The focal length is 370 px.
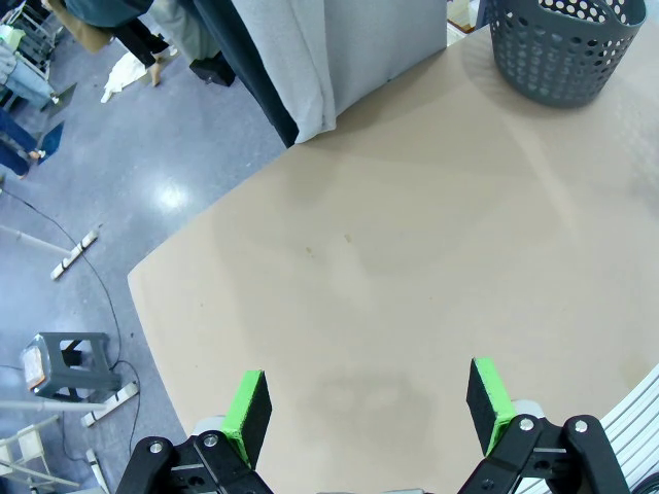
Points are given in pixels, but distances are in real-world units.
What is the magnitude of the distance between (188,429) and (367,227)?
406 millimetres

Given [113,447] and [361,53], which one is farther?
[113,447]

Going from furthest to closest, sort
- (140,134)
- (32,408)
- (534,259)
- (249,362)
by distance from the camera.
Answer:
(140,134), (32,408), (249,362), (534,259)

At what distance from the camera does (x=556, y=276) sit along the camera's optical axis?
411mm

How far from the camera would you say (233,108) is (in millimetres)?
1841

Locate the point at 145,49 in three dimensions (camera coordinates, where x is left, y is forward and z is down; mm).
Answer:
(1163, 1925, -1287)

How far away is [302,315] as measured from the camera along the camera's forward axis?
497 millimetres

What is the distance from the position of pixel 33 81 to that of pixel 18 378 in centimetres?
252.1

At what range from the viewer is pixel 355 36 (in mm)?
430

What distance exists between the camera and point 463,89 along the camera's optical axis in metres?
0.516

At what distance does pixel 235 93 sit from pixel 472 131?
5.596 ft

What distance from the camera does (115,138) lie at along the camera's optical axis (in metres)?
2.098

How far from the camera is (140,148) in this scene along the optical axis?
1.982 m

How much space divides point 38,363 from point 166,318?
1.313 m

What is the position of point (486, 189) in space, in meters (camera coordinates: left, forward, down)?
(-0.213, 0.468, -0.084)

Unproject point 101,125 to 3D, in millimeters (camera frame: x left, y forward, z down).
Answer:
(1623, 2211, -909)

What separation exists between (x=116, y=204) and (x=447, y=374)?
2.075 m

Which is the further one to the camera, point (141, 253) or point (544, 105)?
point (141, 253)

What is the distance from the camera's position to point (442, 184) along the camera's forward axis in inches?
19.21

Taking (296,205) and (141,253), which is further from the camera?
(141,253)

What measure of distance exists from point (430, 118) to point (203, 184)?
1.458m

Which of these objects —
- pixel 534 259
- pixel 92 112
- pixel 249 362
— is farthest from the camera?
pixel 92 112

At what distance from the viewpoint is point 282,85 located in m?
0.418
